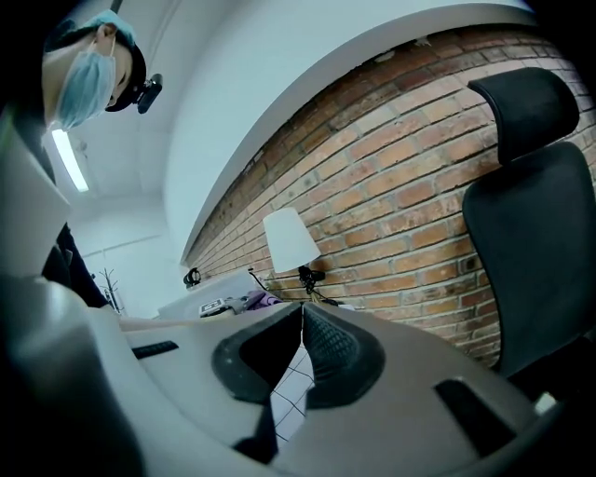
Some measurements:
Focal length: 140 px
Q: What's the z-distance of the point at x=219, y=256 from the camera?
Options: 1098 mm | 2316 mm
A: 1098 mm
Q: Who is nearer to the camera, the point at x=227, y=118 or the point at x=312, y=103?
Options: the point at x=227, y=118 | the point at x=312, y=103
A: the point at x=312, y=103
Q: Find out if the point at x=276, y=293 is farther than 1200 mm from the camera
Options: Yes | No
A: No
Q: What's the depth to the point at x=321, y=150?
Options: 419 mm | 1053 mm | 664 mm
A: 419 mm
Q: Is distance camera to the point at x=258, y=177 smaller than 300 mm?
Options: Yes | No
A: No
